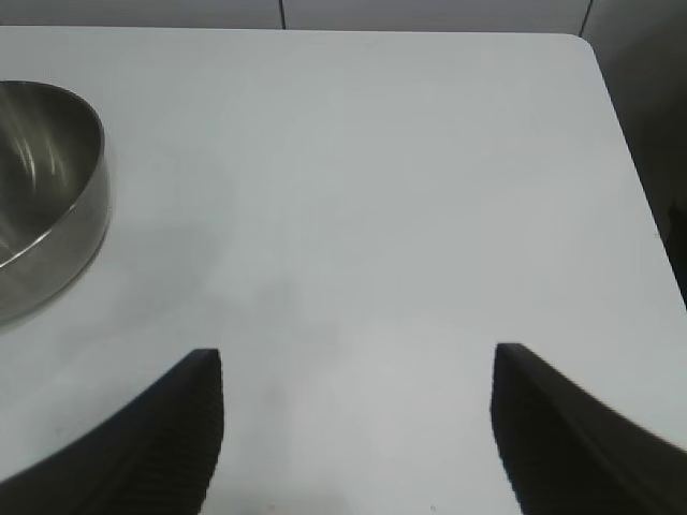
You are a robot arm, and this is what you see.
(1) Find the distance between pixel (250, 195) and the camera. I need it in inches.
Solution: 18.0
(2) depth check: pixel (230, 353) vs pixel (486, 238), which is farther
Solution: pixel (486, 238)
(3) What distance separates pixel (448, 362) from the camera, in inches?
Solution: 14.5
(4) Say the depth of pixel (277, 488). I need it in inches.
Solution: 12.6
